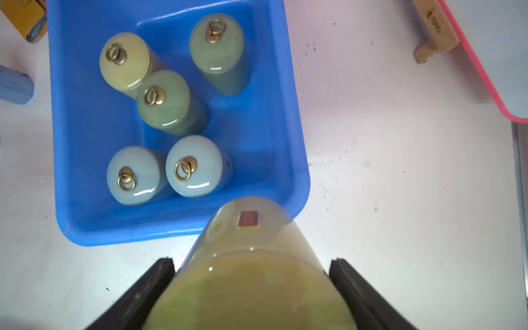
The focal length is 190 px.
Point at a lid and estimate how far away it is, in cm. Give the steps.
Pixel: (217, 44)
Opposite edges: (189, 46), (244, 40)
Size in pixels = sqrt((244 - 189)**2 + (46 - 40)**2) = 55 px
Real size ~ 7.7 cm
Distance from the camera = focal length * real size / size in pixels = 190 * 7.7 / 55 = 26.6 cm
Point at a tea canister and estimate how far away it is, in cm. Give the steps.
Pixel: (129, 61)
Opposite edges: (107, 83), (146, 44)
Size in pixels = sqrt((146 - 107)**2 + (83 - 44)**2) = 55 px
Real size ~ 8.0 cm
Distance from the camera = focal length * real size / size in pixels = 190 * 8.0 / 55 = 27.6 cm
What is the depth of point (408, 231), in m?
0.303
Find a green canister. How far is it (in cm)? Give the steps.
Pixel: (171, 108)
Opposite edges: (149, 125), (191, 90)
Size in pixels = sqrt((191 - 149)**2 + (125 - 90)**2) = 55 px
Real size ~ 7.7 cm
Distance from the camera = focal length * real size / size in pixels = 190 * 7.7 / 55 = 26.6 cm
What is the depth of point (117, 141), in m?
0.324
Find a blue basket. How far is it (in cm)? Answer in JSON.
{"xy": [253, 125], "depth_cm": 33.9}
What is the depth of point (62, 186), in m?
0.242
